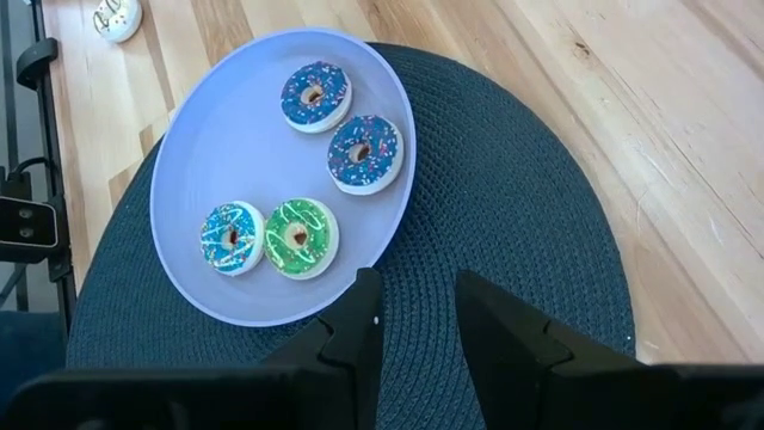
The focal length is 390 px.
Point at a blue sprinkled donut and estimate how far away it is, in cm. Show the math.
Location: (367, 141)
Endpoints: (366, 116), (366, 194)
Size in pixels = 194 − 116 = 78 px
True size ≈ 4.8 cm
Depth = focal length × true size / size in pixels = 390 × 4.8 / 78 = 24.0 cm
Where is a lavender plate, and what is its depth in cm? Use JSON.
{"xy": [234, 155], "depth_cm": 28.1}
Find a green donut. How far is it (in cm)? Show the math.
Location: (301, 226)
Endpoints: (302, 198), (302, 278)
Size in pixels = 278 − 198 = 80 px
True size ≈ 4.8 cm
Depth = focal length × true size / size in pixels = 390 × 4.8 / 80 = 23.4 cm
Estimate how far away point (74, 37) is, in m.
0.405
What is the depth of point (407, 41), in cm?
26.4
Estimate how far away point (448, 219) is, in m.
0.224
